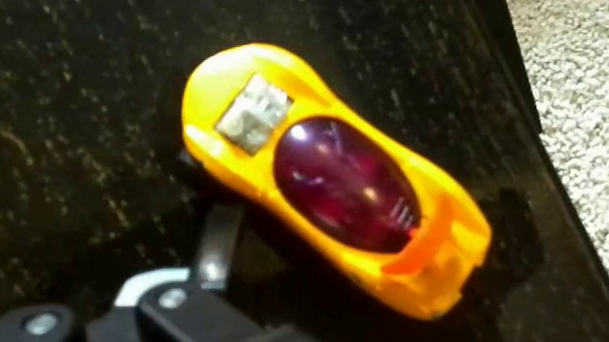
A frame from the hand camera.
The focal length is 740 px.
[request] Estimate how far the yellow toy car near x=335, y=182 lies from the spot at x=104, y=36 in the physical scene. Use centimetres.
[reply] 6.0 cm
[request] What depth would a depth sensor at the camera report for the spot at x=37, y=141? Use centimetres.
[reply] 15.5 cm or so.
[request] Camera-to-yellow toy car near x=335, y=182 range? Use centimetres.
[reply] 14.7 cm, roughly.
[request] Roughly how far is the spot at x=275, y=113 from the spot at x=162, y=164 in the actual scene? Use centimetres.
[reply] ~3.1 cm
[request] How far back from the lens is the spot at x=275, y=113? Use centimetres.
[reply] Roughly 15.0 cm from the viewpoint.
